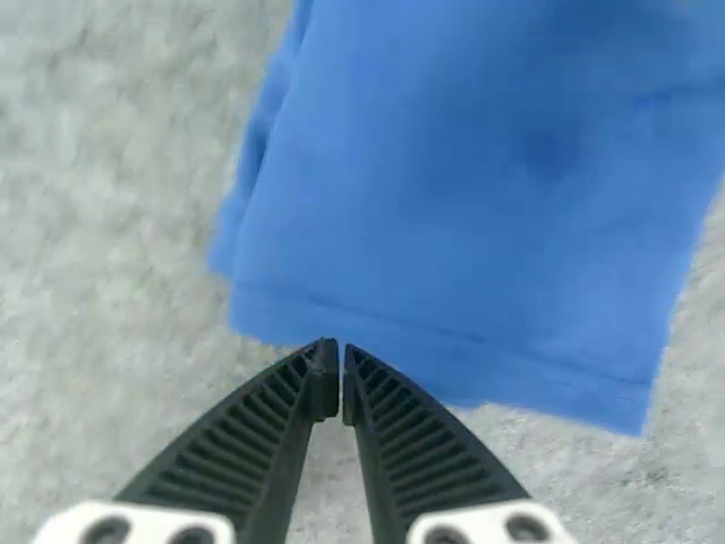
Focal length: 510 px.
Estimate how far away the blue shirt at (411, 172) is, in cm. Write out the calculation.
Actual size: about 15.8 cm
Edge pixels: (244, 144), (703, 222)
Size in pixels = sqrt((703 - 244)^2 + (222 - 144)^2) = 466 px
Distance = focal length * actual size / size in pixels = 510 * 15.8 / 466 = 17.3 cm
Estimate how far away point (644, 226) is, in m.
0.172
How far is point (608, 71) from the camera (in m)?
0.171
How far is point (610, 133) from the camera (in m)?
0.172
